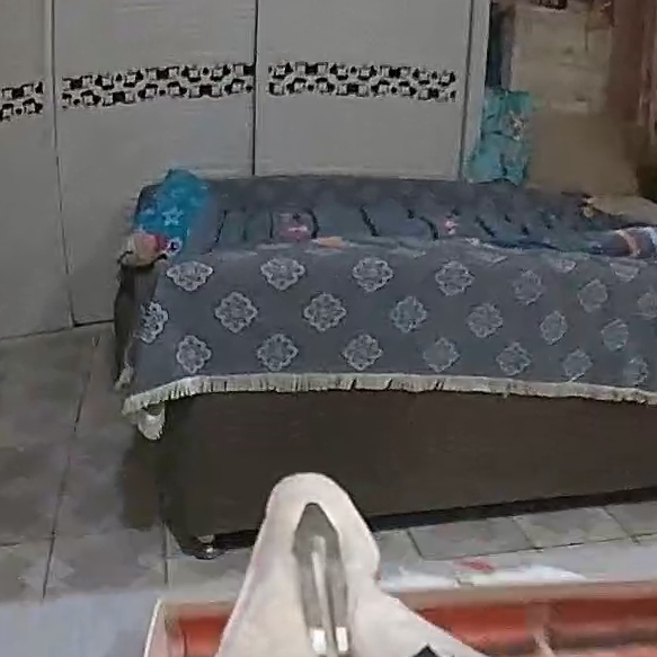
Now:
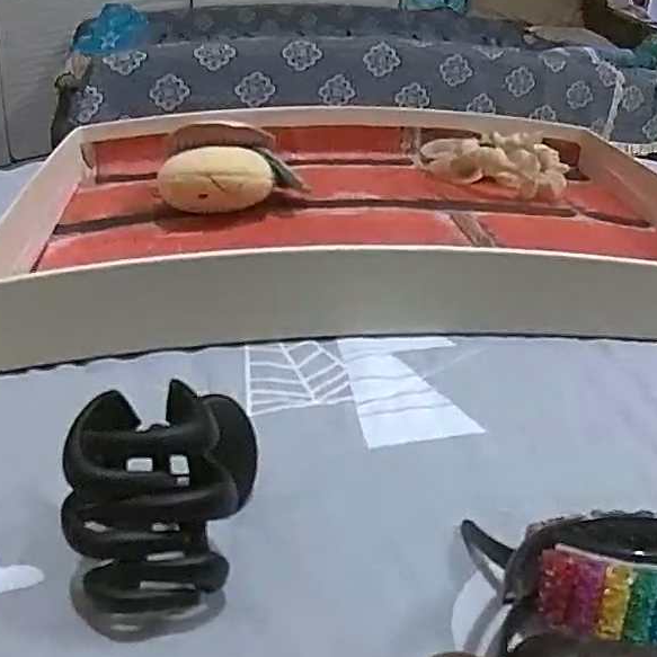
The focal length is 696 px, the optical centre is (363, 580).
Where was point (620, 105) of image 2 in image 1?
out of view
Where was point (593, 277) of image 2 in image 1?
out of view
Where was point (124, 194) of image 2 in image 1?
out of view
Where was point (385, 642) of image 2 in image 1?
out of view
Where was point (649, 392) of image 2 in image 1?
out of view
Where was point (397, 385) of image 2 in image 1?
out of view
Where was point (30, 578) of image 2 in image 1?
out of view
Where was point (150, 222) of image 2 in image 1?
out of view
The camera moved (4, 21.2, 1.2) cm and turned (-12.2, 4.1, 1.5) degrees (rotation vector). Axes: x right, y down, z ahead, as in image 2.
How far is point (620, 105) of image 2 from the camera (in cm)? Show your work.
Match in image 1: out of view, so can't triangulate
Depth ≈ 139.4 cm
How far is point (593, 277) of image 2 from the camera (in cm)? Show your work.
Match in image 1: out of view, so can't triangulate
Depth ≈ 21.9 cm
